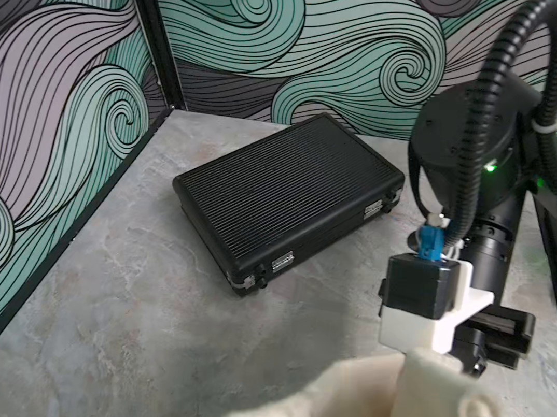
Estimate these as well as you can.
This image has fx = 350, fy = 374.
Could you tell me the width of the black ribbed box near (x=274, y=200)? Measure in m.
~0.29 meters

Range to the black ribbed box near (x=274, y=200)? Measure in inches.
~20 inches

